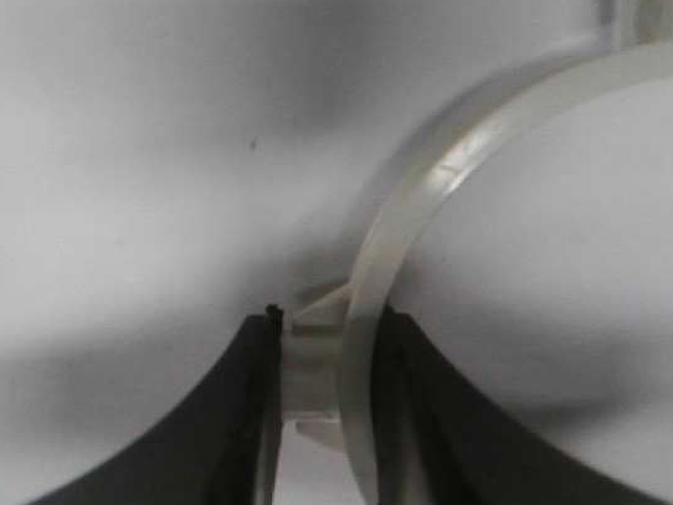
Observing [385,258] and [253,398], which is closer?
[253,398]

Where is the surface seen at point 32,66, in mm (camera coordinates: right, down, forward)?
(-58, -35, 114)

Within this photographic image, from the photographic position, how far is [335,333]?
12.3cm

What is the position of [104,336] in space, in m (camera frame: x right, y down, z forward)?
(-0.048, 0.018, 0.128)

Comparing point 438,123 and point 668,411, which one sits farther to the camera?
point 668,411

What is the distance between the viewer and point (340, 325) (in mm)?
124

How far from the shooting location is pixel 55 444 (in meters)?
0.132

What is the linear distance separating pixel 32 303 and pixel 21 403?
0.072 ft

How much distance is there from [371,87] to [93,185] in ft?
0.194

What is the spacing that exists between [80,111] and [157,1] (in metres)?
0.026

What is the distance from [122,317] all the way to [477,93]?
0.087 meters

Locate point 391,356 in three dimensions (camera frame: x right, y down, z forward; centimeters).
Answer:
(1.0, 1.8, 10.7)

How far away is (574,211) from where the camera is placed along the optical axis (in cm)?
13.5

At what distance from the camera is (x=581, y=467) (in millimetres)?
74

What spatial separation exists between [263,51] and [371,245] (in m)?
0.044

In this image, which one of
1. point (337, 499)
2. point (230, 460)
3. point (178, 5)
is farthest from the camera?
point (337, 499)

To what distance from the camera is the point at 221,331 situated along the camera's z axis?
0.430 feet

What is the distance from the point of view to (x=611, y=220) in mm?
137

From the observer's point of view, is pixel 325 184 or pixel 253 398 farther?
pixel 325 184

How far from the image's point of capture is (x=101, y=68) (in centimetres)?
11.5

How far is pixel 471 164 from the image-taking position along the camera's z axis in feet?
0.374

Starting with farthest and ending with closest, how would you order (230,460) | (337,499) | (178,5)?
(337,499) → (178,5) → (230,460)

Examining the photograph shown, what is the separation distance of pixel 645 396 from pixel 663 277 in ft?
0.095
